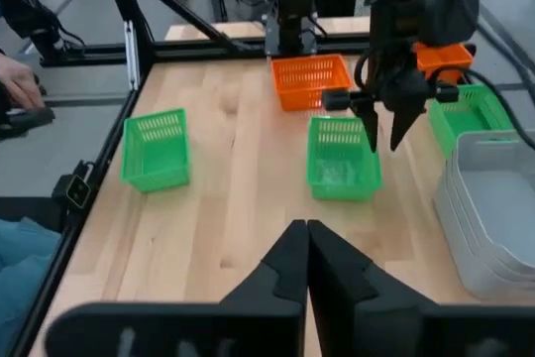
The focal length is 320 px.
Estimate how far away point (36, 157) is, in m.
1.69
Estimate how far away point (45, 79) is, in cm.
214.4
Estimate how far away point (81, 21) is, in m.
2.66
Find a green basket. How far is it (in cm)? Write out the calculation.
Pixel: (160, 175)
Edges: (123, 154), (189, 148)
Apparent size = √((189 - 123)² + (154 - 148)²) = 66 px
True size ≈ 11.6 cm
Depth = focal length × true size / apparent size = 320 × 11.6 / 66 = 56.2 cm
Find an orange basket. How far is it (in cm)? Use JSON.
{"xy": [310, 74], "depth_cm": 73.4}
